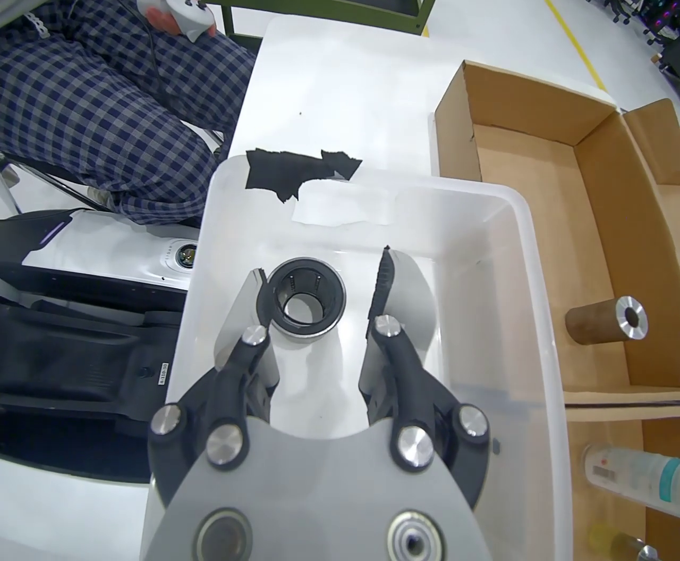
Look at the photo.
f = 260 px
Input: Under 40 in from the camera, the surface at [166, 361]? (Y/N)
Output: Y
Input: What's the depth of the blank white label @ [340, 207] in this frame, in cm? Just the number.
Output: 18.4
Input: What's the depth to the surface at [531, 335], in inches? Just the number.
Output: 5.4
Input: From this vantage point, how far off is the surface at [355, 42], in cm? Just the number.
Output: 34.6
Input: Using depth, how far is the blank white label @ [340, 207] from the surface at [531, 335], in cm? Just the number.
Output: 14.4
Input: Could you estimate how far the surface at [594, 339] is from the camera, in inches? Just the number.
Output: 8.4
